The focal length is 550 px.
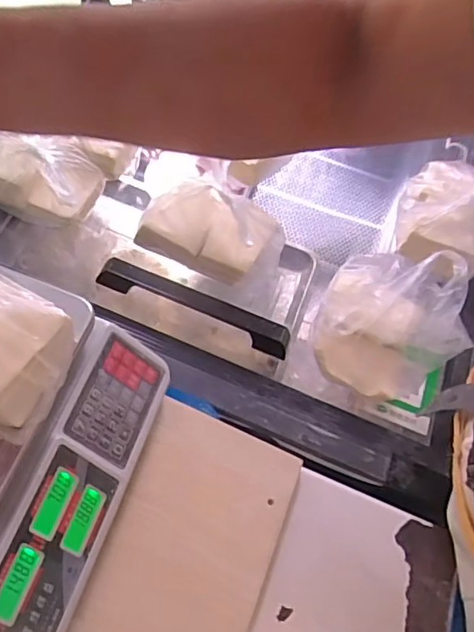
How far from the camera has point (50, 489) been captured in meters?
0.46

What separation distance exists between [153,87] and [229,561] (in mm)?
433

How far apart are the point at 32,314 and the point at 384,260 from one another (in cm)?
49.8

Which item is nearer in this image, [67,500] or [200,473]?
[67,500]

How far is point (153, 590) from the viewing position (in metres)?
0.50

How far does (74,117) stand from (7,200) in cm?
48.2

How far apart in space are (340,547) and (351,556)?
0.01 meters

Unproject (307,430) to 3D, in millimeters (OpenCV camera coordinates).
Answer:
(78, 141, 691)

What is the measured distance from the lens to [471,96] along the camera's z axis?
0.34m

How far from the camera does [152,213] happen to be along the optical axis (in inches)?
29.07

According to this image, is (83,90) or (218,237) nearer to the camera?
(83,90)

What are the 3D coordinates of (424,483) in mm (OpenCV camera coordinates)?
(210, 198, 685)

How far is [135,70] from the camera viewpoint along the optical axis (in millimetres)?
312

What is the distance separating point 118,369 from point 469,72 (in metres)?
0.38

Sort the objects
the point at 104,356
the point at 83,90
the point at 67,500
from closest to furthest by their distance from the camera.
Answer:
the point at 83,90 → the point at 67,500 → the point at 104,356

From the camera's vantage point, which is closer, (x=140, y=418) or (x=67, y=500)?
(x=67, y=500)

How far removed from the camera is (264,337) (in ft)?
2.39

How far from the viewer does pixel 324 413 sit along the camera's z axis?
0.71 metres

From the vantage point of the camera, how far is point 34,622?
42.4 centimetres

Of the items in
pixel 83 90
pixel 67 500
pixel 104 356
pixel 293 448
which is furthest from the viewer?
pixel 293 448

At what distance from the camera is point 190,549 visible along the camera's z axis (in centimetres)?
52.9

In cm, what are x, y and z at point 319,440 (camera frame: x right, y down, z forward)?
(9.2, 15.3, 68.8)

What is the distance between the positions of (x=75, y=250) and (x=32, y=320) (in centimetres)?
49.2
